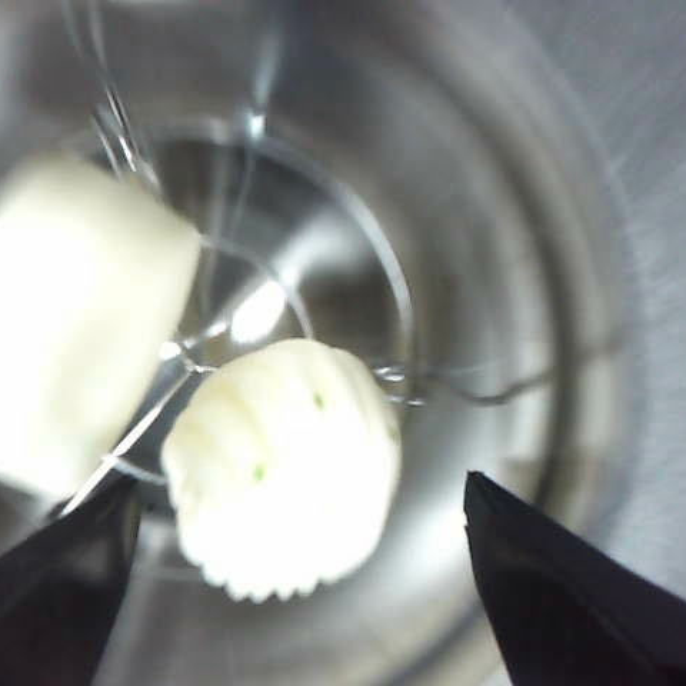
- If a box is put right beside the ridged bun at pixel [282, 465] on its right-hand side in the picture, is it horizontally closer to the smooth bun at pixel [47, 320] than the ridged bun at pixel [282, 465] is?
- No.
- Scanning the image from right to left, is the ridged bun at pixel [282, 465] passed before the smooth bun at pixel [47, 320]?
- Yes.
